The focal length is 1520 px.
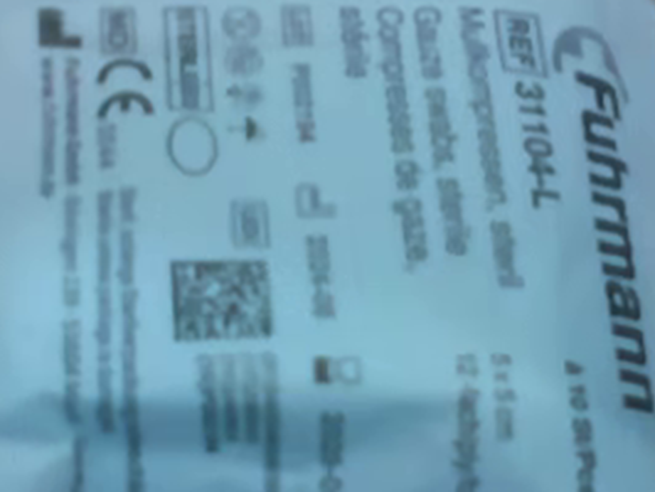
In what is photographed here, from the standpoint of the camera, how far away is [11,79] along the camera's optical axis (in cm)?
13.8

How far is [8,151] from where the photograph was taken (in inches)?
5.28

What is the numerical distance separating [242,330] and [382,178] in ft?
0.067

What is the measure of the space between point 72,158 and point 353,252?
0.085ft

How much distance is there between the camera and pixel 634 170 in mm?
146

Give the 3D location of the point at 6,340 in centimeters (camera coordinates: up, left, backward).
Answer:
(-0.8, 2.6, -12.4)

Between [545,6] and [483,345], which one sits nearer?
[483,345]

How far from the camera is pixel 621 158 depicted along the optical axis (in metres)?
0.145

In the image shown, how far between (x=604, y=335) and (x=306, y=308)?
2.6cm

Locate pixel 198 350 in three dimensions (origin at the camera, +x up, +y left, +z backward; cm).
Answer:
(-0.9, 1.1, -12.4)

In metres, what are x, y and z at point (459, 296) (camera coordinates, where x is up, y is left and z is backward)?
(-0.004, -0.011, -0.129)

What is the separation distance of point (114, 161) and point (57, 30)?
0.016 metres

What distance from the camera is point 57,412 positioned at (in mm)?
121

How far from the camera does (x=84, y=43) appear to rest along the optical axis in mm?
141

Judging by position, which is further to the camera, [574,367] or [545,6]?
[545,6]

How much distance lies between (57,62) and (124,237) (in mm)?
21

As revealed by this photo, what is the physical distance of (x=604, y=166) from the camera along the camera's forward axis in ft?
0.469

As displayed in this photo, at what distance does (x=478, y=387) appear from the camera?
0.410 ft

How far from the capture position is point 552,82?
14.5 cm
